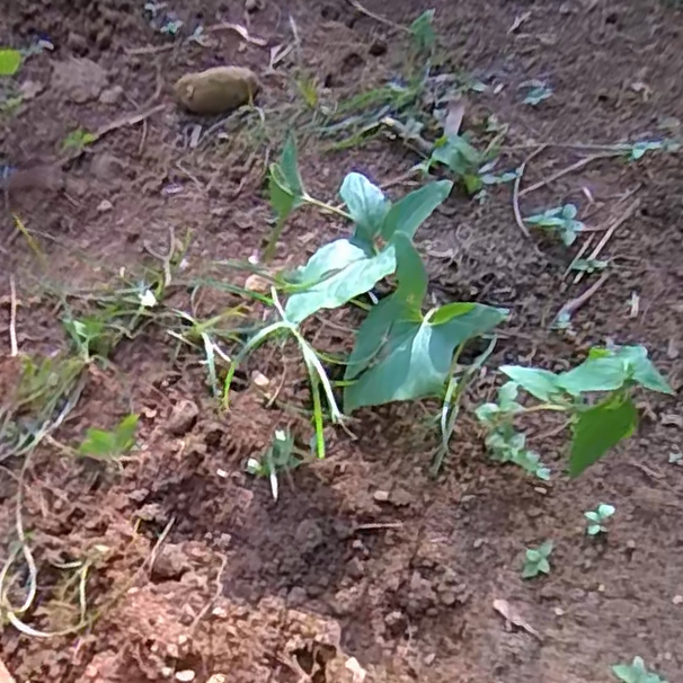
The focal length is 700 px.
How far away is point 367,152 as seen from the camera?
57.1cm

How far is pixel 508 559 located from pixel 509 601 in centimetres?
2.2

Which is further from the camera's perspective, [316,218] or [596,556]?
[316,218]

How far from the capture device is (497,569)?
1.211 ft

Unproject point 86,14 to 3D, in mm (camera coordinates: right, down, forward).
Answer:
(-237, -304, 651)

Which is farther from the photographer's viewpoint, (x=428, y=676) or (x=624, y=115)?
(x=624, y=115)

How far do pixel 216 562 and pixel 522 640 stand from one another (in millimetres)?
163

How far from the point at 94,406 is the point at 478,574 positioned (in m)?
0.260

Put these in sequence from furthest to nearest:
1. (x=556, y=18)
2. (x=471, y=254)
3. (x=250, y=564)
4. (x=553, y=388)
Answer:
(x=556, y=18) → (x=471, y=254) → (x=250, y=564) → (x=553, y=388)

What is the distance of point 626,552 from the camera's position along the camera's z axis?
37.3cm

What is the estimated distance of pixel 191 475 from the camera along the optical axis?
40.5cm

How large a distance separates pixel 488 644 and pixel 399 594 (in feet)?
0.162

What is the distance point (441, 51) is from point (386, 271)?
354mm

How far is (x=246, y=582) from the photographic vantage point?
0.364 metres

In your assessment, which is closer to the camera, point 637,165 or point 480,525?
point 480,525

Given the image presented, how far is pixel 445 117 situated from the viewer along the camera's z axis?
567 millimetres

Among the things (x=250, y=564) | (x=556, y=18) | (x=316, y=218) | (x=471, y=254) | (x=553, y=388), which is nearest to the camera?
(x=553, y=388)

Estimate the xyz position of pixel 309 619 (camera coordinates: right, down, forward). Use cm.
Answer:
(-1.6, 13.9, 35.1)

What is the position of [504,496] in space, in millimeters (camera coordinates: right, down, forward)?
(91, 87, 392)

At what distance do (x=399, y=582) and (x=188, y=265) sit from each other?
27.4 cm

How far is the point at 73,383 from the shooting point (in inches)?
18.01

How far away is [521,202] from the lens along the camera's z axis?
50.6 centimetres

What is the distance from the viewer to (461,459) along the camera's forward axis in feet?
1.315
